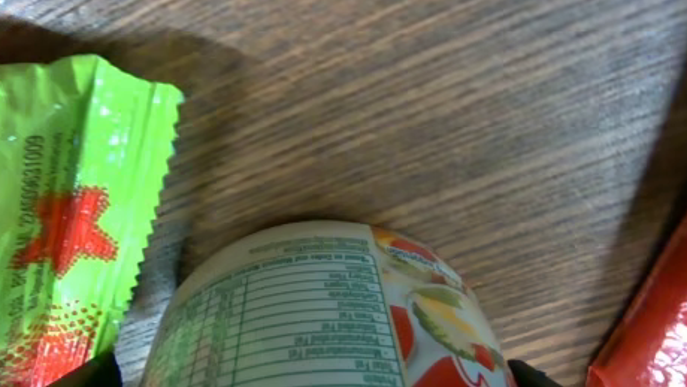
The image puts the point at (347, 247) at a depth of 8.4 cm.
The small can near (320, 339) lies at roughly 6.6 cm from the camera.
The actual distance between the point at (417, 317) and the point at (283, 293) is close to 2.1 cm.
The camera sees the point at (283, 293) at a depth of 7.4 cm.
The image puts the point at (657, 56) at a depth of 8.3 cm.
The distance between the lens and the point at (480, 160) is 9.0 cm.
